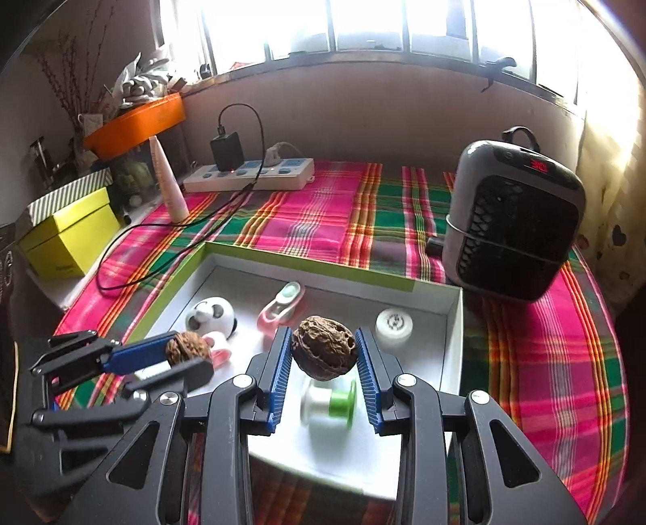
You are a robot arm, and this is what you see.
Input: depth from camera for pixel (500, 120)
A rough figure will do.
Output: 12 inches.
Input: How far is pixel (317, 352) from where the picture was taken? A rough figure will do.
Output: 4 inches.
Input: Is distance camera to pixel (294, 133) smaller than 8 inches? (yes/no)
Output: No.
Input: From where the camera sits, does pixel (207, 358) lie nearer than pixel (426, 312)? (yes/no)
Output: Yes.
